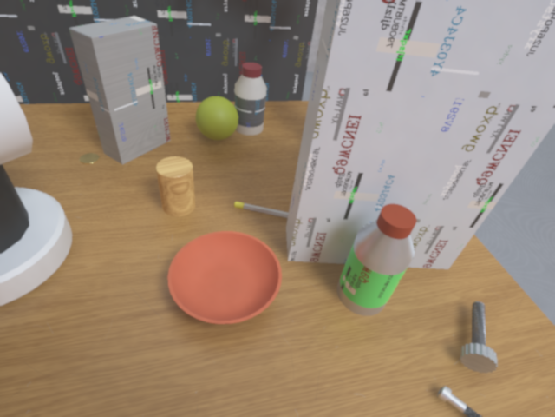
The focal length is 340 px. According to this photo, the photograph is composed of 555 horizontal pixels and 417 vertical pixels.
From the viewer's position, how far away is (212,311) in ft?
1.076

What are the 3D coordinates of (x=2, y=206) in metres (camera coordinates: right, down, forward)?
(-0.242, -0.002, 0.301)

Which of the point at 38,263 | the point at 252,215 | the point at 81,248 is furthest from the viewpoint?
the point at 252,215

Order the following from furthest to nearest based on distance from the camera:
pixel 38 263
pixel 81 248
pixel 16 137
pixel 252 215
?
1. pixel 252 215
2. pixel 81 248
3. pixel 38 263
4. pixel 16 137

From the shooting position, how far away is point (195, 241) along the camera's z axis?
361mm

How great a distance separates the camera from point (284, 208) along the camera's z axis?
45.5 cm

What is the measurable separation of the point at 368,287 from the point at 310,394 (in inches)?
4.17

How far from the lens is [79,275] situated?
347 mm

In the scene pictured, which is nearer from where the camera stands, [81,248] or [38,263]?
[38,263]

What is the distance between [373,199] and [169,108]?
44.2cm

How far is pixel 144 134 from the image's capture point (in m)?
0.491

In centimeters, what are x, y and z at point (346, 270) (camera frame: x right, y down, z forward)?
(6.8, 6.1, 33.8)

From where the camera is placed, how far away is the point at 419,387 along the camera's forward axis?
302 millimetres

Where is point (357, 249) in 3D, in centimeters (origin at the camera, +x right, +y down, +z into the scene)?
(7.3, 3.7, 31.0)

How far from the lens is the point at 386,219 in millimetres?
284

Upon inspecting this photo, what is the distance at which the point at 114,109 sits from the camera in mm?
433

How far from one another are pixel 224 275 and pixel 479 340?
0.254 metres

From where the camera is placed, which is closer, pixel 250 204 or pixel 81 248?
pixel 81 248

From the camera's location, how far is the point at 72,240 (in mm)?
379

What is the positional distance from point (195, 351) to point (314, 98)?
0.795 feet

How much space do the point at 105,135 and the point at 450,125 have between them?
42.2cm

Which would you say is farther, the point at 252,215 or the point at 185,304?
the point at 252,215

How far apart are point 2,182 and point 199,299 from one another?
202 millimetres
